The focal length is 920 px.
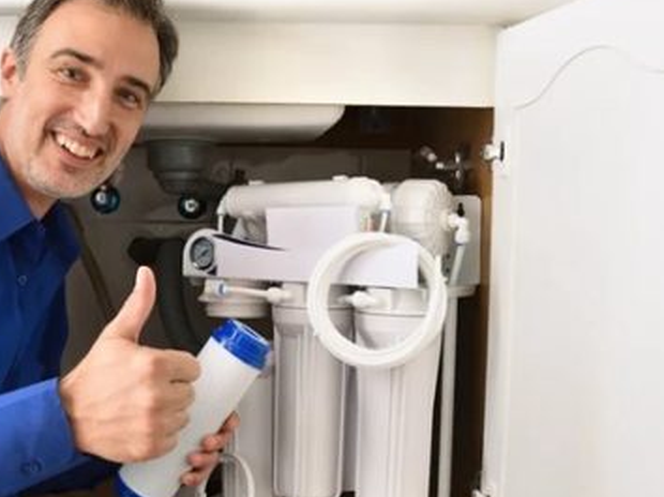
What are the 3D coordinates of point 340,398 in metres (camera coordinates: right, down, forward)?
(0.01, 0.19, 1.19)

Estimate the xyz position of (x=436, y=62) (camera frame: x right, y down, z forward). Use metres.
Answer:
(0.13, -0.23, 1.15)

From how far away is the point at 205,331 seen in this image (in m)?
1.50

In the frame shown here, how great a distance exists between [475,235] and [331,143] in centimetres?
50

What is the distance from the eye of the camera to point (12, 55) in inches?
39.2

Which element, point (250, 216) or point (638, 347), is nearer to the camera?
point (638, 347)

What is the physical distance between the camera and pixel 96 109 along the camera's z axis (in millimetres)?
934

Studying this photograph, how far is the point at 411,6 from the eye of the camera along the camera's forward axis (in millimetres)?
1097

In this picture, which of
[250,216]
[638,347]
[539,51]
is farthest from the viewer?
[250,216]

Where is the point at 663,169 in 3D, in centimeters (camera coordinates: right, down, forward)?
(29, -7, 82)

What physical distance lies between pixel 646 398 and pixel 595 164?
0.23 metres

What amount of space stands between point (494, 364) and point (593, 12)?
1.42 feet

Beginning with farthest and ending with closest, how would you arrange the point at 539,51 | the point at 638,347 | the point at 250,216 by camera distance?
the point at 250,216 > the point at 539,51 > the point at 638,347

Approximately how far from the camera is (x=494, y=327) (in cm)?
114

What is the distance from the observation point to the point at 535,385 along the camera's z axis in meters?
1.04

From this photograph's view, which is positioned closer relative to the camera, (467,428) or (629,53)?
(629,53)

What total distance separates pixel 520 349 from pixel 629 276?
228 mm

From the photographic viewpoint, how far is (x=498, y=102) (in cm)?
114

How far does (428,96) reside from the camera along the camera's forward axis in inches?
45.5

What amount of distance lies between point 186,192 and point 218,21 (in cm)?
34

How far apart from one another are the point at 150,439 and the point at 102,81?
400 millimetres

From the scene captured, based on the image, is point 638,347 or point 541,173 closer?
point 638,347

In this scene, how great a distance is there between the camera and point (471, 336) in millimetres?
1317
